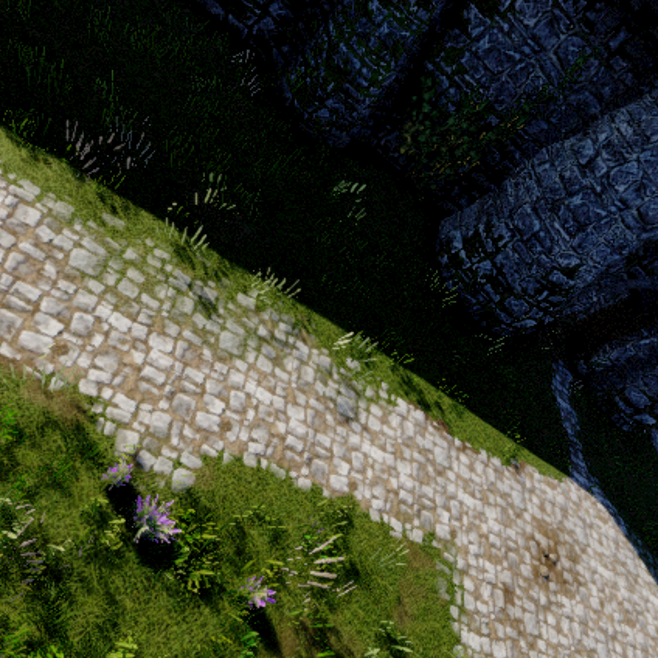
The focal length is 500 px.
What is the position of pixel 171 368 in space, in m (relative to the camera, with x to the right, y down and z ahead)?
(-2.60, 0.67, 8.03)

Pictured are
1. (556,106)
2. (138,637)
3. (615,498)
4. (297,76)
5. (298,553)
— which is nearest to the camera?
(138,637)

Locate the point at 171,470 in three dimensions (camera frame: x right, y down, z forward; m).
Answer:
(-2.35, 2.13, 7.19)

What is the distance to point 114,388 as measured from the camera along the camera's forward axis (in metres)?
7.26

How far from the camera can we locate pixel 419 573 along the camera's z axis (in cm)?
928

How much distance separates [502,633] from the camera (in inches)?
390

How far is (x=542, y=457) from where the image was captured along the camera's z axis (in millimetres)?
14335

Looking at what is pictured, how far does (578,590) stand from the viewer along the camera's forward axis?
12.2m

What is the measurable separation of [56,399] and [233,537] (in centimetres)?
324

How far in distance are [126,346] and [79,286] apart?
1196 millimetres

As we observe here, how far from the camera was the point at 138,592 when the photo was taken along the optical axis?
6166mm

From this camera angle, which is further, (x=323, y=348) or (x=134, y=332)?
(x=323, y=348)

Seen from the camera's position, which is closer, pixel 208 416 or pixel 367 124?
pixel 208 416

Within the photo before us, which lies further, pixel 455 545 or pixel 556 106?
pixel 556 106

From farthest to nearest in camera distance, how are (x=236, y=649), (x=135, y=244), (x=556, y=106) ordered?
(x=556, y=106) > (x=135, y=244) > (x=236, y=649)

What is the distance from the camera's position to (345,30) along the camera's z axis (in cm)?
1294

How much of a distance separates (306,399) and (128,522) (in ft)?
13.3

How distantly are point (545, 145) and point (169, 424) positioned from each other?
1433 cm

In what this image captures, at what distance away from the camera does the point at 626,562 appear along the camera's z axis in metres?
14.6

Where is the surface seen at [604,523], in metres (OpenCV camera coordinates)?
(8.16, 5.85, 14.89)

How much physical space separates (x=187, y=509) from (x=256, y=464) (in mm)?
1572

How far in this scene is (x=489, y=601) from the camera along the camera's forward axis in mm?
10108

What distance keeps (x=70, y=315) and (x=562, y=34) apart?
1403 centimetres
